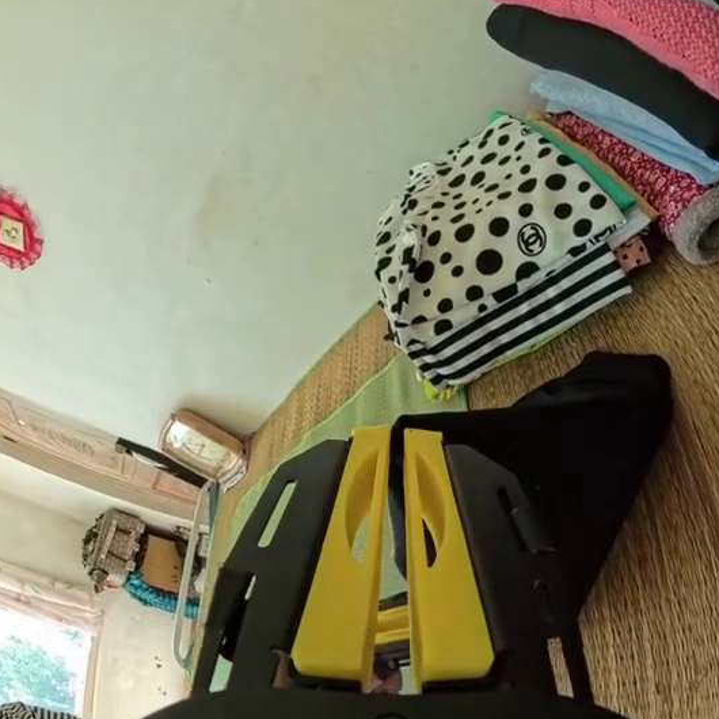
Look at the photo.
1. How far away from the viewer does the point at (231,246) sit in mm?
866 millimetres from the camera.
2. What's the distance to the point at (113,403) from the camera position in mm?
Close to 1351 millimetres.
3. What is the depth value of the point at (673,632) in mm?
The depth is 177 millimetres.
